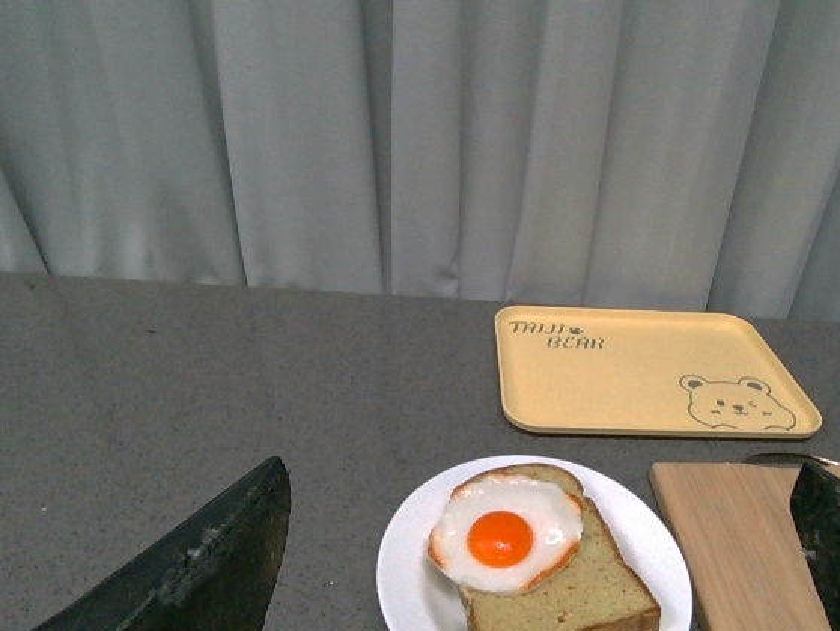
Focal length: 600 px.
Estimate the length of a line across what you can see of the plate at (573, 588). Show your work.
True size ≈ 19.3 cm
Opposite edges: (377, 588), (690, 588)
Size in the image = 690 − 377 = 313 px
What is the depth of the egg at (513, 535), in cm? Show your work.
True size ≈ 8.7 cm
Opposite edges: (441, 517), (576, 551)
Size in the image = √((576 − 441)² + (551 − 517)²) = 139 px
Depth = focal length × true size / size in the image = 600 × 8.7 / 139 = 37.6 cm
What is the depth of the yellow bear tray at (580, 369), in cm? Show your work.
True size ≈ 31.6 cm
Opposite edges: (499, 368), (792, 376)
Size in the image = √((792 − 499)² + (376 − 368)²) = 293 px
Depth = focal length × true size / size in the image = 600 × 31.6 / 293 = 64.7 cm
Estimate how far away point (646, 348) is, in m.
0.69
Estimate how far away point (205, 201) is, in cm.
70.8
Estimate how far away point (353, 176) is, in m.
0.68
